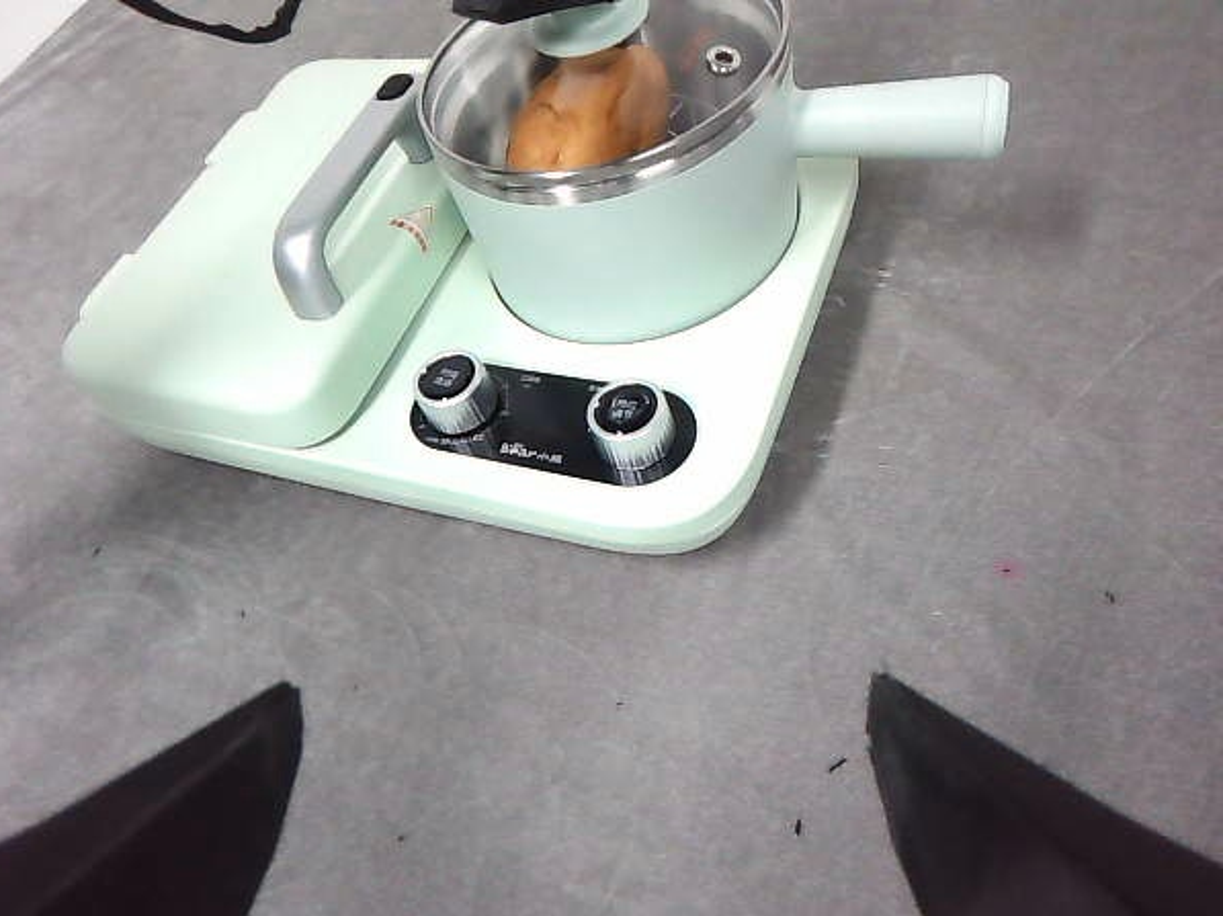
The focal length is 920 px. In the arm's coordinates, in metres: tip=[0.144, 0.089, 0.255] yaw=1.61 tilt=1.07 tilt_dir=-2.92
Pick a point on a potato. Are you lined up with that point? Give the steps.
Potato: at (586, 107)
Going straight down, the gripper lands: below the picture
Gap right in the picture ≈ -0.025 m
Gap up in the picture ≈ 0.302 m
Picture right, in the arm's axes = (cos(yaw), sin(yaw)) = (cos(1.61), sin(1.61)) = (-0.039, 0.999)
Picture up, in the arm's axes = (-sin(yaw), cos(yaw)) = (-0.999, -0.039)
Move = gap right × picture right + gap up × picture up = -0.025 × (-0.039, 0.999) + 0.302 × (-0.999, -0.039) = (-0.301, -0.037) m
Goal = tip + move = (0.144, 0.089) + (-0.301, -0.037) = (-0.157, 0.052) m
Length of the move = √((-0.301)² + (-0.037)²) = 0.303 m
Lined up (within 0.02 m)? 0.303 ≥ 0.02, so no
